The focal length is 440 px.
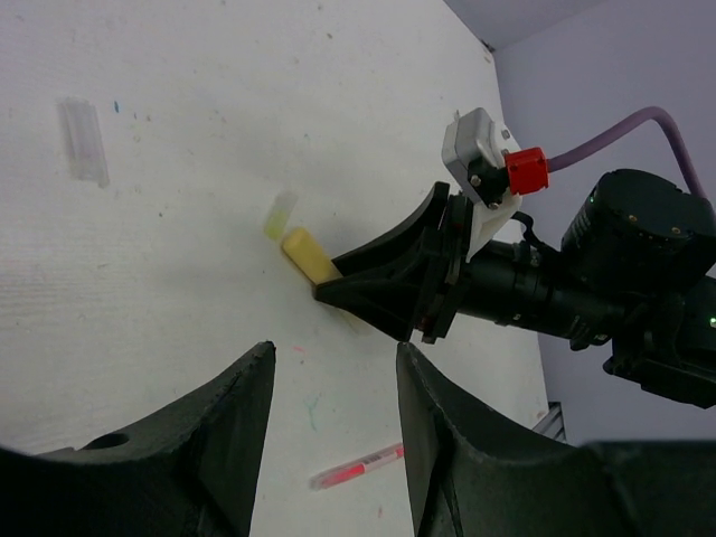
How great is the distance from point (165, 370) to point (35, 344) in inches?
2.55

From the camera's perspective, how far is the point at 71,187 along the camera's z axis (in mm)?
220

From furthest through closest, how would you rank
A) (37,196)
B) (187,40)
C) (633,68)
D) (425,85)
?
(633,68), (425,85), (187,40), (37,196)

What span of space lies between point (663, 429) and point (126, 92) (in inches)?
35.29

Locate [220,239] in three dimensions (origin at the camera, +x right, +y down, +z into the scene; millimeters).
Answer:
(-95, -21, 288)

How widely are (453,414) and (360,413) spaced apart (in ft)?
1.005

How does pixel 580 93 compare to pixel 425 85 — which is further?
pixel 580 93

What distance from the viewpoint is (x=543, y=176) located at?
8.59 inches

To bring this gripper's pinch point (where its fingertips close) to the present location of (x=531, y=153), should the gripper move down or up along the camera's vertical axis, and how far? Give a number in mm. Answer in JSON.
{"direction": "up", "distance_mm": 83}

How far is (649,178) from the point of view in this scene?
0.807 feet

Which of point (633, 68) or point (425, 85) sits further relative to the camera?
point (633, 68)

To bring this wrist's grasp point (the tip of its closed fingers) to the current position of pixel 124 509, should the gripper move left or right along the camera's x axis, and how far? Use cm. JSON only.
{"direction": "left", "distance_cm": 2.0}

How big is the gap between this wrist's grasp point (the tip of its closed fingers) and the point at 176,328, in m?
0.147

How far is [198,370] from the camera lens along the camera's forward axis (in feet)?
0.857

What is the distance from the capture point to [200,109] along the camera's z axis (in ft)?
0.952

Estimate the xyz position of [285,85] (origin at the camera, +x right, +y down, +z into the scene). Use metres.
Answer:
(-0.066, -0.155, 0.361)

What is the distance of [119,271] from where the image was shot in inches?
9.17

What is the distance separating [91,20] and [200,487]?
27.5 cm

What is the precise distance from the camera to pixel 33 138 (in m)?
0.210

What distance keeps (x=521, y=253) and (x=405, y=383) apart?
20.4 centimetres

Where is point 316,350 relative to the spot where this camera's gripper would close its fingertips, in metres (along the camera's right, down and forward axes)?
(-0.030, 0.037, 0.194)

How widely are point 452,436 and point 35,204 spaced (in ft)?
0.744

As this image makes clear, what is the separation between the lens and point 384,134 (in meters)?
0.476

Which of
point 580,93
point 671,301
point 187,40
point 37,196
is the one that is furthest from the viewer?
point 580,93

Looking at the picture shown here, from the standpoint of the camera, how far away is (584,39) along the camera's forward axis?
2.663 feet

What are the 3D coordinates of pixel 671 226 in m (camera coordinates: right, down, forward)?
(0.163, -0.024, 0.229)
